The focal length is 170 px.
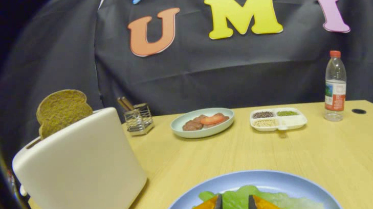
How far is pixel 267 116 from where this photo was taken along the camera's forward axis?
0.444 metres

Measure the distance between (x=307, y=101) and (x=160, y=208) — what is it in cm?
76.4

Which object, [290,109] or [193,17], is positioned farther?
[193,17]

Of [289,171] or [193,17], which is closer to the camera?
[289,171]

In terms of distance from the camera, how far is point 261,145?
12.49 inches

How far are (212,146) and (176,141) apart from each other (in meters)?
0.130

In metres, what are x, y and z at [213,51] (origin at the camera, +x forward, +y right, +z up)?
(0.738, 0.110, 0.288)

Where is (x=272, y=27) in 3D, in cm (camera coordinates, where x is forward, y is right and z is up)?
(61.4, 35.7, 43.3)

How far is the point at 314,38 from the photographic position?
540 mm

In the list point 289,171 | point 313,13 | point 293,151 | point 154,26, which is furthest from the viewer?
point 154,26

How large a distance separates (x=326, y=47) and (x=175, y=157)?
824 millimetres

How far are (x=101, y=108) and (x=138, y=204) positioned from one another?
0.839m

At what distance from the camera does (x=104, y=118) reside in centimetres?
22.1

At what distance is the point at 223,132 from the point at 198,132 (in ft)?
0.246

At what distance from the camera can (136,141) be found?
0.557m

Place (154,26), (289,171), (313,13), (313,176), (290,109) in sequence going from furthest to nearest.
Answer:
(154,26) > (313,13) > (290,109) > (289,171) > (313,176)

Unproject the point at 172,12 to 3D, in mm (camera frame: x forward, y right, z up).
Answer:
(773, -133, 581)

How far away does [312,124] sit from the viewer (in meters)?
0.344

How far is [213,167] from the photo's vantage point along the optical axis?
0.952 feet

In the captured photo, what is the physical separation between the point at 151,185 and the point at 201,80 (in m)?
0.605

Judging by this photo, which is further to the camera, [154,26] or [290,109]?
[154,26]

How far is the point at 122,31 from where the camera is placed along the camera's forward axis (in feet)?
2.846

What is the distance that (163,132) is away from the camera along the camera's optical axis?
57.5 cm
